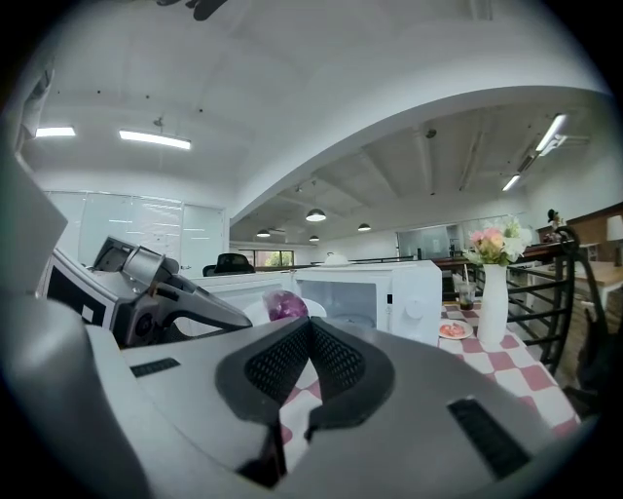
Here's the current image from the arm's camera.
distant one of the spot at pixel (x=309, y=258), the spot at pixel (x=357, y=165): The spot at pixel (x=309, y=258)
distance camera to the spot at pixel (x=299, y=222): 5.67 metres
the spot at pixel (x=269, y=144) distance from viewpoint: 2.15 metres
